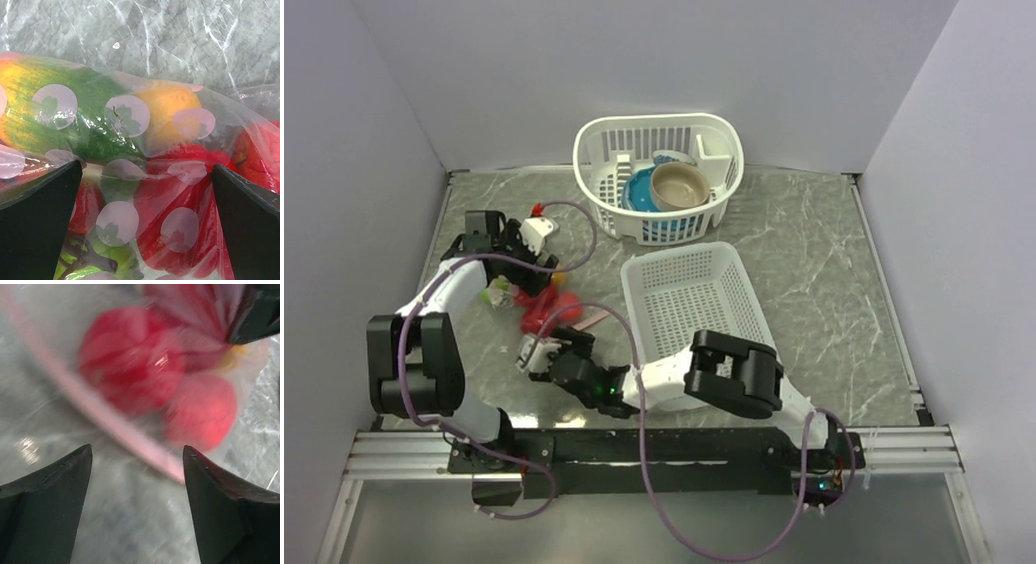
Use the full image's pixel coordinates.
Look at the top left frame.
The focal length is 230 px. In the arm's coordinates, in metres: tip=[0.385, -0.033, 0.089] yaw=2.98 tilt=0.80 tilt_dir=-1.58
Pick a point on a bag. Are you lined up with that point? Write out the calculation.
Bag: pixel (144, 125)
Where the gripper would land if it went straight down: (146, 168)
Error right in the picture: about 0.000 m
Error up in the picture: about 0.028 m
Picture right, in the arm's axes = (cos(yaw), sin(yaw)) = (cos(2.98), sin(2.98)) = (-0.987, 0.161)
Picture up, in the arm's axes = (-sin(yaw), cos(yaw)) = (-0.161, -0.987)
Move = error right * picture right + error up * picture up = 0.000 * (-0.987, 0.161) + 0.028 * (-0.161, -0.987) = (-0.005, -0.028) m
Goal = tip + move = (0.385, -0.033) + (-0.005, -0.028) = (0.380, -0.061) m
Length of the move = sqrt((-0.005)^2 + (-0.028)^2) = 0.028 m
Lined up (within 0.02 m)? 0.028 >= 0.02, so no
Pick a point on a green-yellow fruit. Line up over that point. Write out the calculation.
Green-yellow fruit: pixel (57, 110)
Where the gripper would land if it went straight down: (146, 168)
Error right in the picture: about -0.050 m
Error up in the picture: about 0.037 m
Picture right, in the arm's axes = (cos(yaw), sin(yaw)) = (cos(2.98), sin(2.98)) = (-0.987, 0.161)
Picture up, in the arm's axes = (-sin(yaw), cos(yaw)) = (-0.161, -0.987)
Move = error right * picture right + error up * picture up = -0.050 * (-0.987, 0.161) + 0.037 * (-0.161, -0.987) = (0.043, -0.045) m
Goal = tip + move = (0.385, -0.033) + (0.043, -0.045) = (0.428, -0.078) m
Length of the move = sqrt(0.043^2 + (-0.045)^2) = 0.062 m
Already lined up (within 0.02 m)? 0.062 >= 0.02, so no
